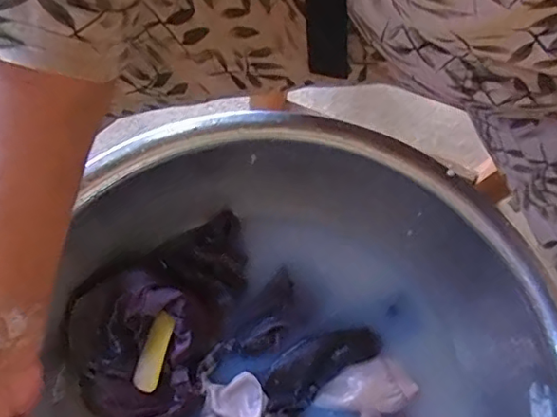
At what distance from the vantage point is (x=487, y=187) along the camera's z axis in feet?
2.374

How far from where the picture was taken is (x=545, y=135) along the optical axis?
41.6 centimetres

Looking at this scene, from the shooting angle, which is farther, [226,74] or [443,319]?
[443,319]

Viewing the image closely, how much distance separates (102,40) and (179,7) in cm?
9.6

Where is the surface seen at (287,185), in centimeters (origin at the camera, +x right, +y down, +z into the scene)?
(1.3, -3.1, 74.8)

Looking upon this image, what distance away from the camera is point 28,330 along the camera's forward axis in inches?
11.70

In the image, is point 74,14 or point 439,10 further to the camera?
point 74,14

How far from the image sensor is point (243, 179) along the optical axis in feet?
2.443

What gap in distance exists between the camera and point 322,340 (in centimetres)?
71.1

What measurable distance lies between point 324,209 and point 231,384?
0.254m

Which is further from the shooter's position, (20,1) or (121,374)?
(121,374)

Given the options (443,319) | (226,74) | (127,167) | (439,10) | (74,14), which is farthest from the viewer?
(443,319)

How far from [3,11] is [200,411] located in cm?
53.2

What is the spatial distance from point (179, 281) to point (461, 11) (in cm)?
53.4

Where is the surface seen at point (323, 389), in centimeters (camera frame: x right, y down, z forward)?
(5.5, 22.6, 69.2)

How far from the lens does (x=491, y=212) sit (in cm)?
60.3

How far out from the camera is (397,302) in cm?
72.3

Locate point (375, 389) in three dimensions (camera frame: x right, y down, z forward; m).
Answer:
(0.120, 0.224, 0.690)

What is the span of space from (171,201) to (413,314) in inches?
13.54

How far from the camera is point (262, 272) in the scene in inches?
29.21

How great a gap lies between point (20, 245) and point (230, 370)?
45.1cm

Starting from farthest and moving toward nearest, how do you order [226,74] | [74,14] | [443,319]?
[443,319] > [226,74] > [74,14]

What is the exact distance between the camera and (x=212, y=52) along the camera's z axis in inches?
16.32
